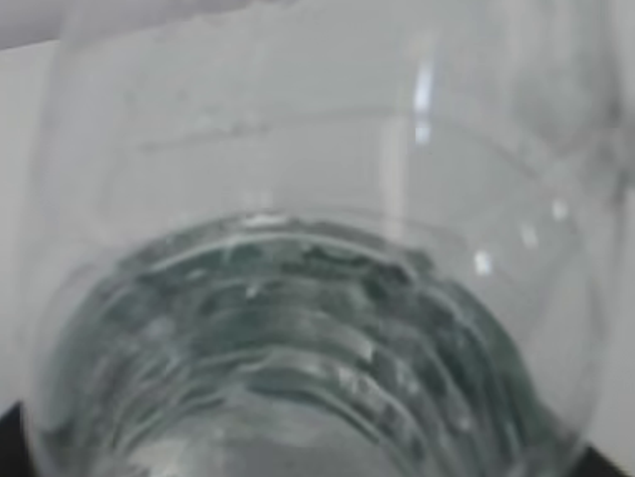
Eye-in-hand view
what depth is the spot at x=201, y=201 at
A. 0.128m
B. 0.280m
B.

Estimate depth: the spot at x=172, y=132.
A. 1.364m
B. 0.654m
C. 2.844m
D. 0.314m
D.

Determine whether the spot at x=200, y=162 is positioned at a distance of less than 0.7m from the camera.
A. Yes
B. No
A.

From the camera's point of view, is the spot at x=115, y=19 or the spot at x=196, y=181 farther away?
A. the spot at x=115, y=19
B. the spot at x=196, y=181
A.

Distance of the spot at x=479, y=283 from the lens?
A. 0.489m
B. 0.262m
B.

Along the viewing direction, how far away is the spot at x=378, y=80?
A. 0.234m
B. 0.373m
B.

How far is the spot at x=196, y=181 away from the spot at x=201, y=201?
0.012m.

